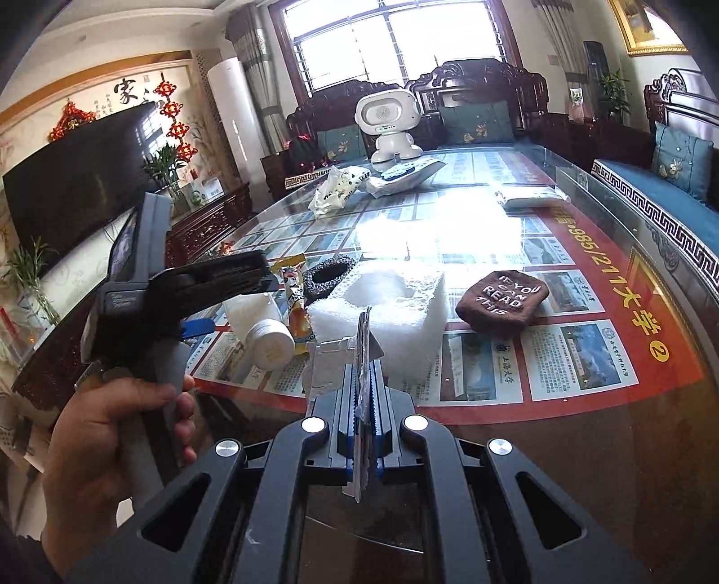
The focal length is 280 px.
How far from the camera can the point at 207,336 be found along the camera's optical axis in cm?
30.8

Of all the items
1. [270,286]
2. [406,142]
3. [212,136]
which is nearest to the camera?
[270,286]

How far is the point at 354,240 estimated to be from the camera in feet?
1.384

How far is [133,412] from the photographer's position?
108 mm

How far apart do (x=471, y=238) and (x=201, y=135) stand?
274.1 centimetres

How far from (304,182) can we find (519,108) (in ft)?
5.662

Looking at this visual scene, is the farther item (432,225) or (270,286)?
(432,225)

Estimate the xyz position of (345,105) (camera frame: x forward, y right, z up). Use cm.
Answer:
(187.6, -10.5, 163.3)

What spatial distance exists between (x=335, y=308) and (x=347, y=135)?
219.6 cm

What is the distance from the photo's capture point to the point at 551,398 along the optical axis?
144mm

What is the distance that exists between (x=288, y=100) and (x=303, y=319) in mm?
2719

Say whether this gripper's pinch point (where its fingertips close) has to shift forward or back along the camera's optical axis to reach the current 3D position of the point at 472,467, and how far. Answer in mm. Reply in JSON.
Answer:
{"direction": "back", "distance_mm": 67}

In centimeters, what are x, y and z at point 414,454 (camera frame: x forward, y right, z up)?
(7.1, 1.6, -4.5)

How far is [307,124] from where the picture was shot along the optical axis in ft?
6.769

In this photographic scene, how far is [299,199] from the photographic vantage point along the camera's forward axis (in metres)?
0.800

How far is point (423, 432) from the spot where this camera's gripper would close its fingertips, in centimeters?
5.9

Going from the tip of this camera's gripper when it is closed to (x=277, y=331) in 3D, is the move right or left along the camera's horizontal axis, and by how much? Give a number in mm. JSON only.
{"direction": "left", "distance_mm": 65}

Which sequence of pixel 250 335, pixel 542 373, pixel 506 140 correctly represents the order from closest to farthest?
1. pixel 542 373
2. pixel 250 335
3. pixel 506 140

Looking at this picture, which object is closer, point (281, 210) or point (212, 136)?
point (281, 210)

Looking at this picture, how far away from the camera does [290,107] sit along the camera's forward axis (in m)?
2.089

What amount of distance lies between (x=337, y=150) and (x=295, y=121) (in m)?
0.595

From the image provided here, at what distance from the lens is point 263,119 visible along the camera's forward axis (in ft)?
6.856

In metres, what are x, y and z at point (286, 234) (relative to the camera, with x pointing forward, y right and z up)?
(0.535, -0.146, 0.136)

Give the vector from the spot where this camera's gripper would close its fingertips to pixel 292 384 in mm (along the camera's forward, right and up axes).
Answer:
(89, -56, -32)

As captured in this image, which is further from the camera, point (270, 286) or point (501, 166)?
point (501, 166)

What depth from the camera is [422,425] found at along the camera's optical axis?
7.7cm

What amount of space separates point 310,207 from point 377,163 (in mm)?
596
